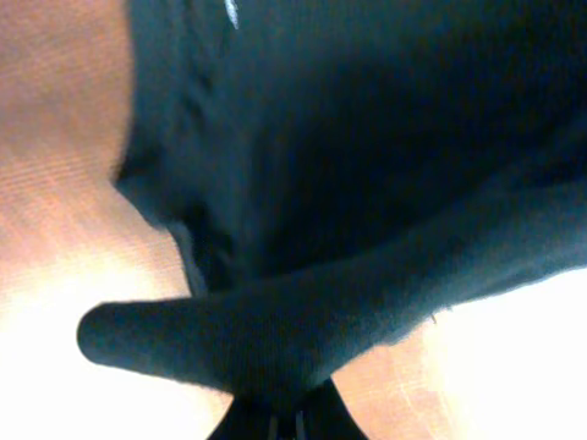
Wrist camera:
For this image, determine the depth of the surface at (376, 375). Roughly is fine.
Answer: 0.21 m
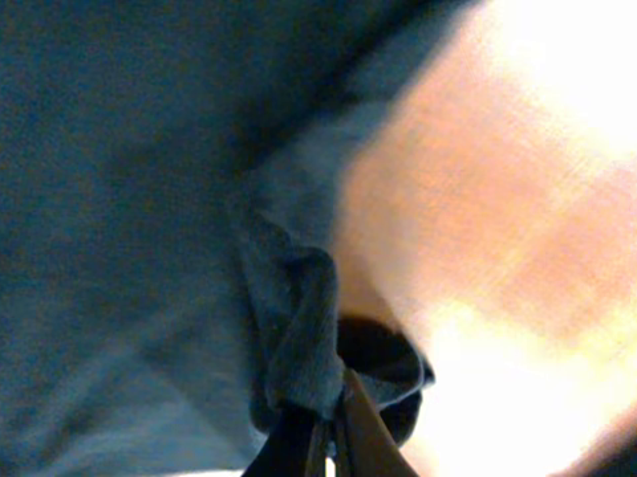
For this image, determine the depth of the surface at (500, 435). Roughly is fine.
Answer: 0.20 m
